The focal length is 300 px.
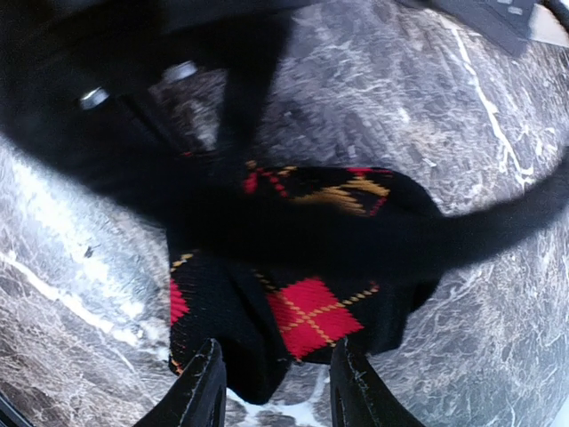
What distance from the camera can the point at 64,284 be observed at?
0.105 meters

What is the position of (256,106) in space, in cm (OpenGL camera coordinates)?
(-0.5, 2.5, -6.9)

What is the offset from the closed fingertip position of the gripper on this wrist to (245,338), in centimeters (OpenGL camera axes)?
(-1.1, 0.9, -0.5)

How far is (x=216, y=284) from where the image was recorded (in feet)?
0.327

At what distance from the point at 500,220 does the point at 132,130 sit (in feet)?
0.703

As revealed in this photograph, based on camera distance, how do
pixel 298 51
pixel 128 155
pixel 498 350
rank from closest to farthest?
1. pixel 128 155
2. pixel 298 51
3. pixel 498 350

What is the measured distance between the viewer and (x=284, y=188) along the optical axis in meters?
0.117

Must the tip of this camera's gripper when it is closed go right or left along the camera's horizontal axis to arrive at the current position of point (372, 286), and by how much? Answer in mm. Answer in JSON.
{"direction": "right", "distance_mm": 40}

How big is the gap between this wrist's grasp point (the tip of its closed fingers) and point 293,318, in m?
0.026

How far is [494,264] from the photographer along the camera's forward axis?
168mm

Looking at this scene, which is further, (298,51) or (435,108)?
(435,108)

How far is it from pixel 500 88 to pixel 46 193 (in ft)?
0.945

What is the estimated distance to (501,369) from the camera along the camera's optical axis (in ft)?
0.584

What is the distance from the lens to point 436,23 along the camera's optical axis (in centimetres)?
15.6

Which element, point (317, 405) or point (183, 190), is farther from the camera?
point (317, 405)

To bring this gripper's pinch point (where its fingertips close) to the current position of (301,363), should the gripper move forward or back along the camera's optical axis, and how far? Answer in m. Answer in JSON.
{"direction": "forward", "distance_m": 0.038}

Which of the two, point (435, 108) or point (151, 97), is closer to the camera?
point (151, 97)

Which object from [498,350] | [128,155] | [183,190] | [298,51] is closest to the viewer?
[128,155]

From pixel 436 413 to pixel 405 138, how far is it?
182 millimetres

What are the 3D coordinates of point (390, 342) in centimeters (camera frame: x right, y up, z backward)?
(5.5, -6.2, -13.0)

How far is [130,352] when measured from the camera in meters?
0.112

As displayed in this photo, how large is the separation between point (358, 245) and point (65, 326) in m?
0.131

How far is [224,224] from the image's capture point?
0.109 metres

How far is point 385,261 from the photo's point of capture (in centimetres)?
12.4

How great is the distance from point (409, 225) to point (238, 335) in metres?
0.085

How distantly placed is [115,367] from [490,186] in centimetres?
23.5

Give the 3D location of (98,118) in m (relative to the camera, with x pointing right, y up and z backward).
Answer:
(-0.043, 0.023, -0.063)
